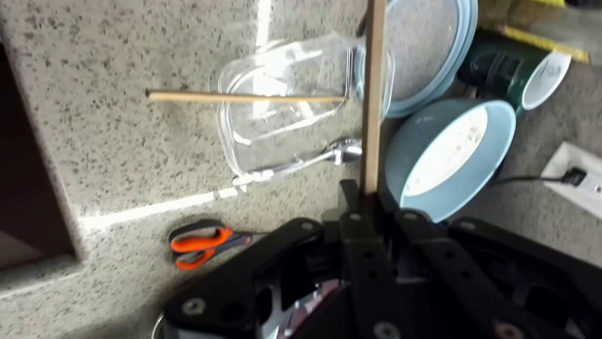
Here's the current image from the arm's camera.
Find the distance between the surface at 479,277 and the camera.
Answer: The camera is 88 mm from the surface at 479,277.
Find the distance between the tan chopstick near 373,93 and the camera.
Answer: The camera is 141 mm from the tan chopstick near 373,93.
Find the distance between the surface at 520,133 and the camera.
Answer: The camera is 623 mm from the surface at 520,133.
